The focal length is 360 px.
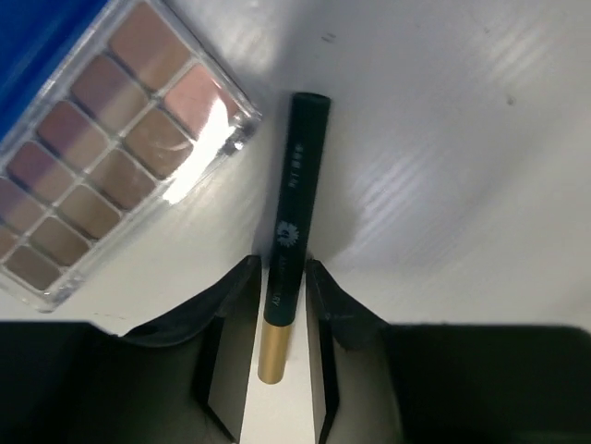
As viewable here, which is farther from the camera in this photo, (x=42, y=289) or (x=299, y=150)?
(x=42, y=289)

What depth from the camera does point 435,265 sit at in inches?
5.87

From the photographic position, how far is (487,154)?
124 mm

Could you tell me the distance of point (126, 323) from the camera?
170 mm

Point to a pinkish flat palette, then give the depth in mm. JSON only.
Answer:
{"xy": [112, 139], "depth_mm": 123}

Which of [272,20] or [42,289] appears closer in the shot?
[272,20]

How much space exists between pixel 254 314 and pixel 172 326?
66 mm

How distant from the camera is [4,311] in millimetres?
168

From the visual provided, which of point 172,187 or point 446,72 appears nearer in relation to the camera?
point 446,72

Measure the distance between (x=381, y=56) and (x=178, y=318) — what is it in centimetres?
9.4

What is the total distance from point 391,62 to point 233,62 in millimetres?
49

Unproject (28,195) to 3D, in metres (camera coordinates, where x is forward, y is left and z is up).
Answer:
(0.135, 0.101, 0.011)

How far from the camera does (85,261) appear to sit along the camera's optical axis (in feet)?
0.490

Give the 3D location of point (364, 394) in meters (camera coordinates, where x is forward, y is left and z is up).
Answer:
(0.046, -0.009, -0.021)

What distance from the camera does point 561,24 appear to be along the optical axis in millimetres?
104

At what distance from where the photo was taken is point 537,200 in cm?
13.3

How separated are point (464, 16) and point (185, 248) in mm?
124

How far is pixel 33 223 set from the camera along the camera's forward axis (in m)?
0.142
